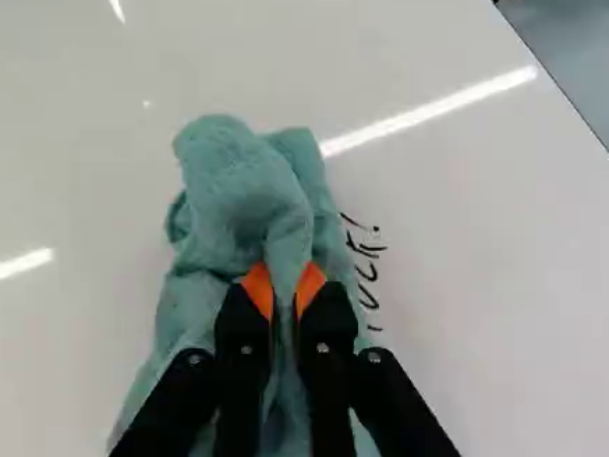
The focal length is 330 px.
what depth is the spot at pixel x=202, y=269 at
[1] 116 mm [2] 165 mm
[2]
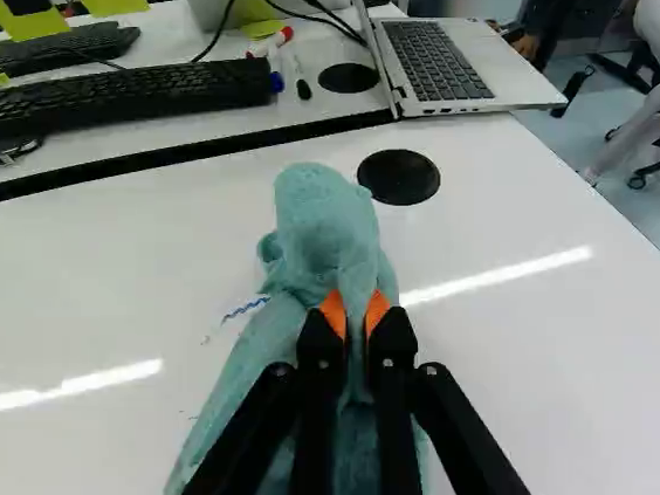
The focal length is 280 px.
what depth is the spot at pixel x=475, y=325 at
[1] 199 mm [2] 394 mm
[1]
